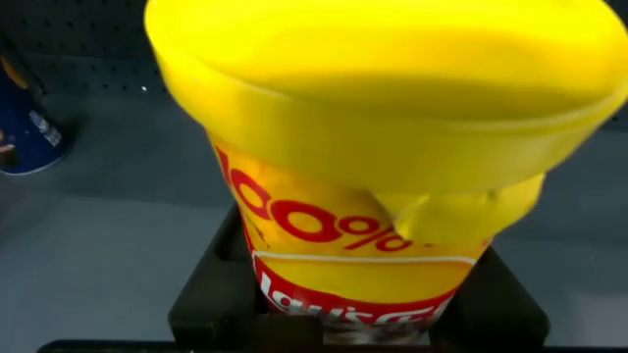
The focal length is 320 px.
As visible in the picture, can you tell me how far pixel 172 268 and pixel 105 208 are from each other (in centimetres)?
9.9

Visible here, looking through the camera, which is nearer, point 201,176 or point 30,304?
point 30,304

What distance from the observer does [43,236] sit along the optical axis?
0.283 meters

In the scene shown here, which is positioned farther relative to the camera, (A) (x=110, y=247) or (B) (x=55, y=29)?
(B) (x=55, y=29)

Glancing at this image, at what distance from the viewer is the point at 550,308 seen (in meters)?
0.247

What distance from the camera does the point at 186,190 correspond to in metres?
0.322

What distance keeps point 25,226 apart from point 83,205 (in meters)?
0.047

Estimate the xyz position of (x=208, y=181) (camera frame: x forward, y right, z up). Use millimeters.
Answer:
(331, -106, -5)

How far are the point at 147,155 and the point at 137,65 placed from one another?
13.4 centimetres

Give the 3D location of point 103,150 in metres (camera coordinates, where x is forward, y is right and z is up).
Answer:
(0.354, -0.229, 0.029)

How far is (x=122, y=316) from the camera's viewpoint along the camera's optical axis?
0.241 metres

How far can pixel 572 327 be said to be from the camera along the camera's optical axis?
0.780ft

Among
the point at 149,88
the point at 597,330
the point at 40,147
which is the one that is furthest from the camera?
the point at 149,88

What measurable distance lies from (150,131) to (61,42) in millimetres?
156

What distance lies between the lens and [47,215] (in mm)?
297

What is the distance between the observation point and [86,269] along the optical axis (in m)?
0.265

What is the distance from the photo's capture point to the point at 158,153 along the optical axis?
13.97 inches

